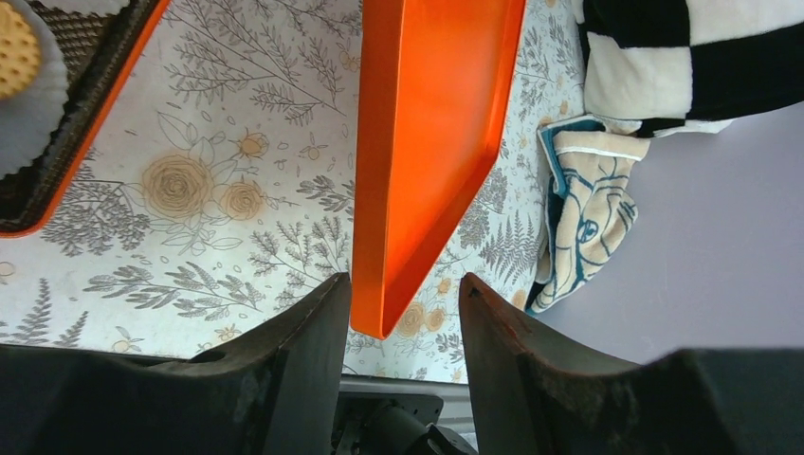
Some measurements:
Q: Would you say the tray at (101, 42) is left or right of the gripper?
A: left
Q: Say whether the arm needs to shift left or right to align with the white paper liner at (31, 111).
A: left
Q: Need the left-right offset of the round orange cookie wrt the fingertips.
A: left: 17.2 cm
